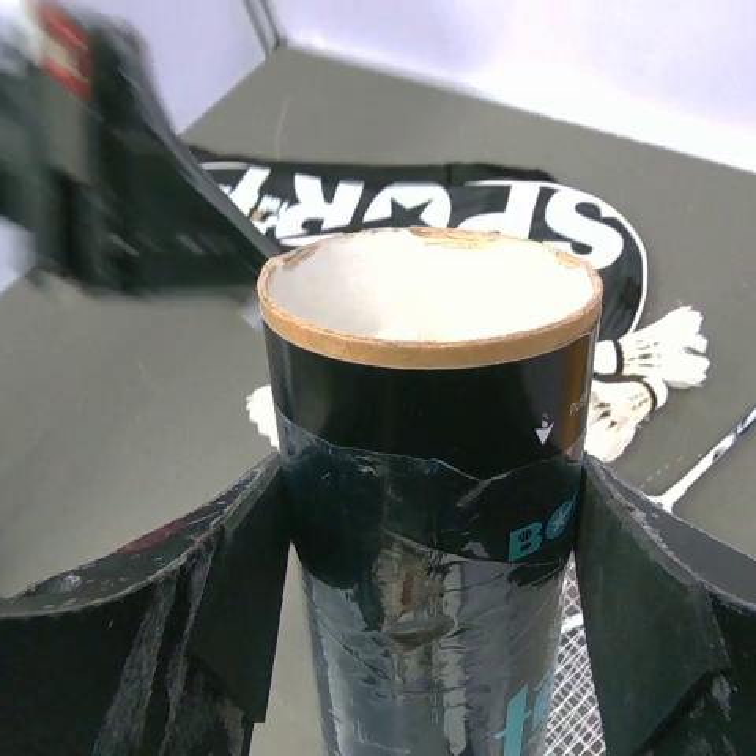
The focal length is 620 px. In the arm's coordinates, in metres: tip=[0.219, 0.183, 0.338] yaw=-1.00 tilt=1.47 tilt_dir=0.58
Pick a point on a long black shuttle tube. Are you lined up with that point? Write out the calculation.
Long black shuttle tube: pixel (430, 394)
Going straight down, the gripper lands at: (438, 466)
Offset right in the picture ≈ 0.007 m
Offset up in the picture ≈ -0.014 m, ignoring height (the point only appears above the landing spot because of the viewpoint)
Picture right, in the arm's axes = (cos(yaw), sin(yaw)) = (cos(-1.00), sin(-1.00)) = (0.540, -0.841)
Picture up, in the arm's axes = (-sin(yaw), cos(yaw)) = (0.841, 0.540)
Move = offset right × picture right + offset up × picture up = 0.007 × (0.540, -0.841) + (-0.014) × (0.841, 0.540) = (-0.008, -0.013) m
New position = tip + move = (0.219, 0.183) + (-0.008, -0.013) = (0.211, 0.170) m
Length of the move = √((-0.008)² + (-0.013)²) = 0.015 m
Lined up (within 0.02 m)? 0.015 < 0.02, so yes
